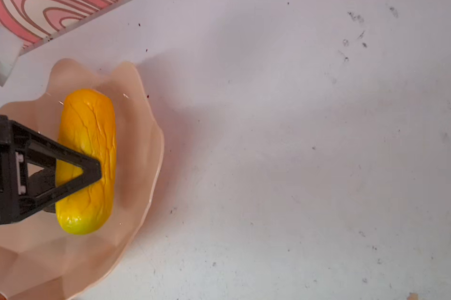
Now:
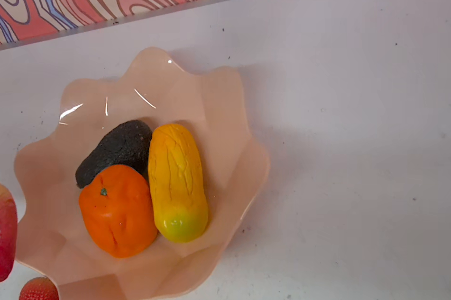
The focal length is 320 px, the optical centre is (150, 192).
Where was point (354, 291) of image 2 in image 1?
[269, 246]
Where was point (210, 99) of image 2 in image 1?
[122, 95]
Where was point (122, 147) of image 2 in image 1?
hidden
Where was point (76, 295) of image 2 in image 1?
out of view
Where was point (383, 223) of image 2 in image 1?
[289, 176]
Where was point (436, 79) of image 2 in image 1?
[325, 29]
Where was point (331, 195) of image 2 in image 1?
[243, 161]
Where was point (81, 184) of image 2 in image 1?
hidden
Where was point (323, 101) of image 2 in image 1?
[230, 72]
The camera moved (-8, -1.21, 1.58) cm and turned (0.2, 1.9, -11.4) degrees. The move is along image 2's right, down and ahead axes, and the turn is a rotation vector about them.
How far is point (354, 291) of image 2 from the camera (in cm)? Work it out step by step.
In image 1: (269, 246)
Lens distortion: small, but non-square pixels can throw off triangulation
Estimated depth ≈ 24.6 cm
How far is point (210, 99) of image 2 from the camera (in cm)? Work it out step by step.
In image 1: (122, 95)
Lens distortion: small, but non-square pixels can throw off triangulation
Estimated depth ≈ 31.4 cm
